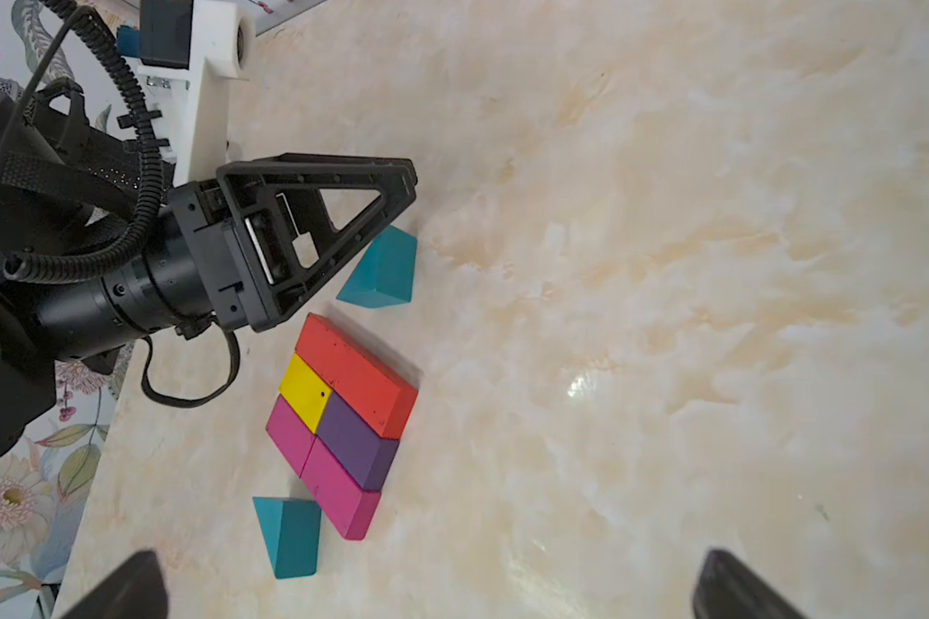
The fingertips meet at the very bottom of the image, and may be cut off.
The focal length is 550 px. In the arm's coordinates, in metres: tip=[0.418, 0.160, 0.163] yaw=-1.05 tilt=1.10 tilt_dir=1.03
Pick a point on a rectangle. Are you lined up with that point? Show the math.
Rectangle: at (341, 424)
Where the gripper would land if lowered vertically: (729, 570)
Gap right in the picture ≈ -0.208 m
Gap up in the picture ≈ 0.070 m
Picture right, in the arm's axes = (cos(yaw), sin(yaw)) = (cos(-1.05), sin(-1.05)) = (0.498, -0.867)
Picture up, in the arm's axes = (-sin(yaw), cos(yaw)) = (0.867, 0.498)
Move = gap right · picture right + gap up · picture up = -0.208 · (0.498, -0.867) + 0.070 · (0.867, 0.498) = (-0.043, 0.215) m
Goal = tip + move = (0.418, 0.160) + (-0.043, 0.215) = (0.375, 0.375) m
Distance to move = √((-0.043)² + 0.215²) = 0.219 m
Lined up (within 0.02 m)? 0.219 ≥ 0.02, so no
